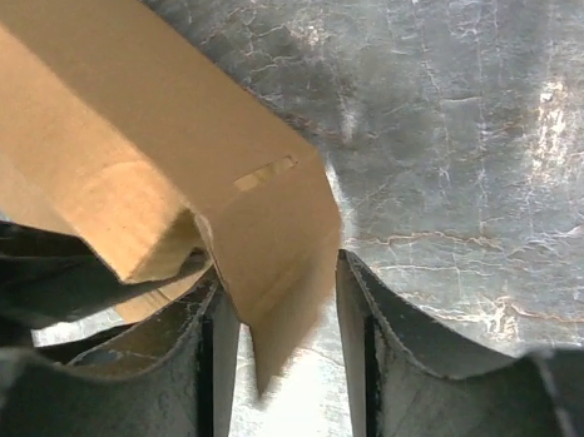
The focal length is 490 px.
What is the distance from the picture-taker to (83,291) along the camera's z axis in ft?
0.614

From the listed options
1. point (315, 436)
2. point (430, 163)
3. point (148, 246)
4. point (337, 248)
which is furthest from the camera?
point (315, 436)

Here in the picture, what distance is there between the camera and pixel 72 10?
0.477 feet

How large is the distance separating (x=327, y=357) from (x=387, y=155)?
0.094 meters

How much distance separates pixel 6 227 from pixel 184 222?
3.41 inches

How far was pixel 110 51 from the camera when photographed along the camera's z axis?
139mm

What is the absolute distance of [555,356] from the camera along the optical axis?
0.113 feet

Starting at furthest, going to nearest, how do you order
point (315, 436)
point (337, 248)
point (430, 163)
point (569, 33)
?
point (315, 436)
point (337, 248)
point (430, 163)
point (569, 33)

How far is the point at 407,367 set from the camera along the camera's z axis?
67 mm

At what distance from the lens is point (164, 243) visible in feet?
0.364

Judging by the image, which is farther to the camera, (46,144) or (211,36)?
(211,36)

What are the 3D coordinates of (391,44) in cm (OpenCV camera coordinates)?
(3.3, -5.8, 16.0)

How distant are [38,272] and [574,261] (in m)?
0.180

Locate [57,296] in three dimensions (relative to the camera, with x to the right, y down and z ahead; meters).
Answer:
(-0.087, 0.029, 0.183)

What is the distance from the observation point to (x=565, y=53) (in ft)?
0.469

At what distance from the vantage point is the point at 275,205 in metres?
0.138

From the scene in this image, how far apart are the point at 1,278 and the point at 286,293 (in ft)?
0.305

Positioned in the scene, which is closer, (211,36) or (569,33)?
(569,33)

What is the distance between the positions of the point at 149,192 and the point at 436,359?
71 millimetres

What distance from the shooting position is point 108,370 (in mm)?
66

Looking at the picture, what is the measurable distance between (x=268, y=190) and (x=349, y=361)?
1.92 inches

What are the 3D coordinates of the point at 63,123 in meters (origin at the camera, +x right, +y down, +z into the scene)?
(-0.053, -0.022, 0.114)

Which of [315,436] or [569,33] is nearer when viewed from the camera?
[569,33]
